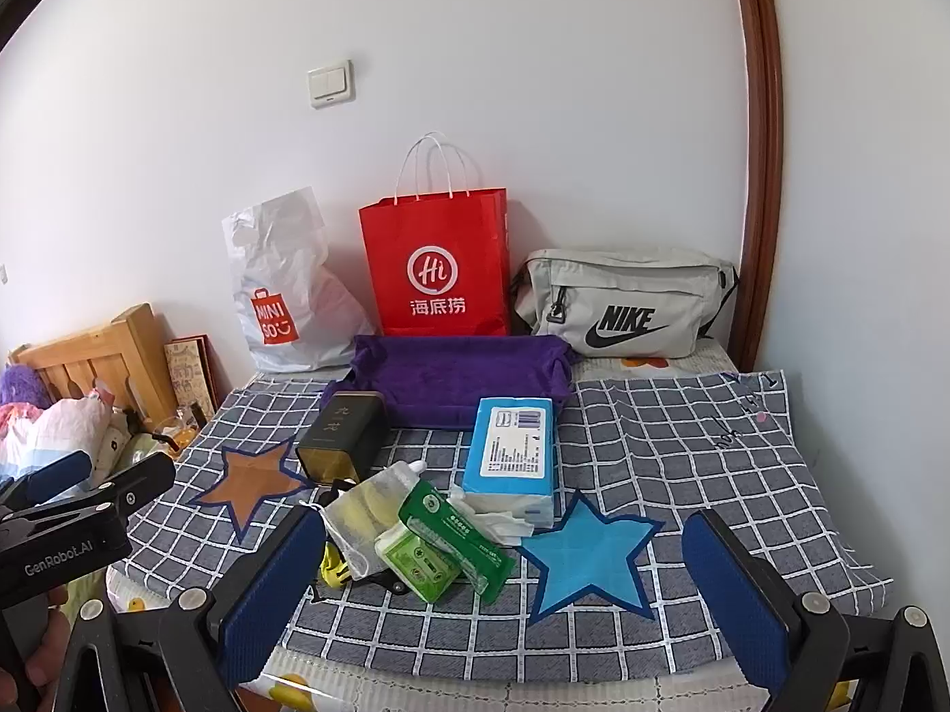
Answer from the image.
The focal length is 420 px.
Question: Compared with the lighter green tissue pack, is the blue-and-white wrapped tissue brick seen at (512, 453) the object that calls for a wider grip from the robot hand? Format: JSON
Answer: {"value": "yes"}

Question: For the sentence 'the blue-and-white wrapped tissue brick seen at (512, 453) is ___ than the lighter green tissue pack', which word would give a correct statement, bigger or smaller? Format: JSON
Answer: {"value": "bigger"}

